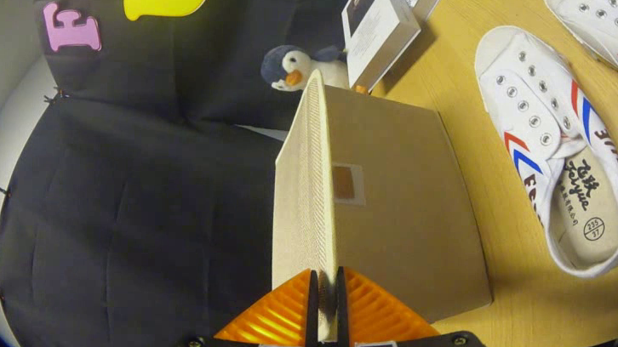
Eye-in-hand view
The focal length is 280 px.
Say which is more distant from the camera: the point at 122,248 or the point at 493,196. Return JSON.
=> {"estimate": "point at 122,248"}
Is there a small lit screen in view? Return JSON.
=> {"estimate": false}
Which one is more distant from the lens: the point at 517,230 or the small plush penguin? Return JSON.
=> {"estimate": "small plush penguin"}
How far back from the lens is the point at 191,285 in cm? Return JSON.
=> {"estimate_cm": 76.9}
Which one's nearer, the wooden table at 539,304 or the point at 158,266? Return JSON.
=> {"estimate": "wooden table at 539,304"}
